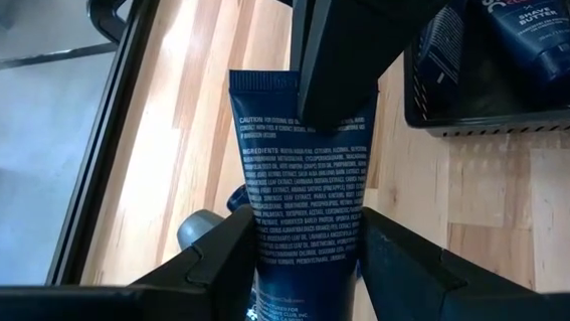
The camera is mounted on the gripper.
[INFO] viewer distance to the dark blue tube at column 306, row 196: 9 centimeters
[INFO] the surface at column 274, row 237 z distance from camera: 9 centimeters
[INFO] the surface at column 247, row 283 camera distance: 9 centimeters
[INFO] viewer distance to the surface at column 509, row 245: 19 centimeters
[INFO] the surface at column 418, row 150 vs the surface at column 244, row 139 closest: The surface at column 244, row 139
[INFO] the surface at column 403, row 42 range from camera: 8 centimeters
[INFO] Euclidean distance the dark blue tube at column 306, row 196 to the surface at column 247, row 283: 3 centimeters
